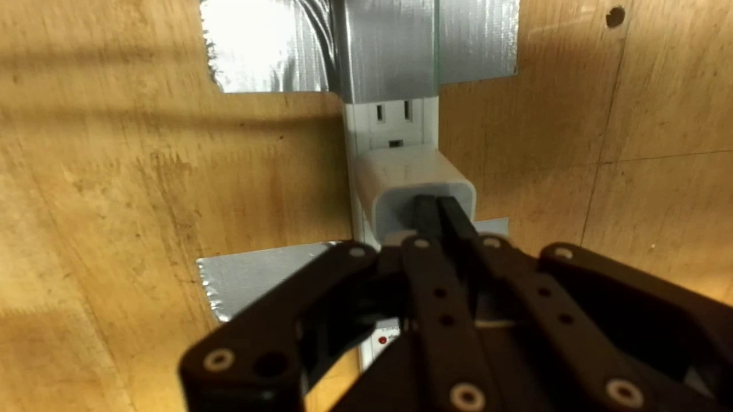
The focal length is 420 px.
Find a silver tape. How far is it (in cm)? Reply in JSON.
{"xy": [350, 47], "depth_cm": 18.1}
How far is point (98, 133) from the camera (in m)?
0.208
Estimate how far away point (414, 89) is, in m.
0.192
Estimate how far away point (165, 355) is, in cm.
27.2
